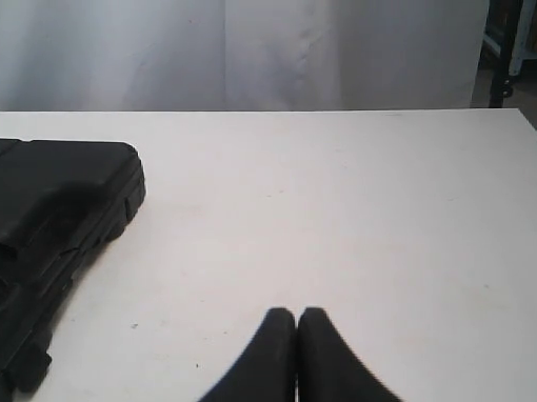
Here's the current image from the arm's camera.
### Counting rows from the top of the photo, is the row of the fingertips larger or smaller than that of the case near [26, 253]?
The row number is larger for the fingertips.

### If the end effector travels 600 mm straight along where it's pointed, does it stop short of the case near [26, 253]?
No

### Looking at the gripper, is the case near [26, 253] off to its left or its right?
My answer: left.

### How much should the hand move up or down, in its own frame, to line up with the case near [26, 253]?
Go 72 mm down.

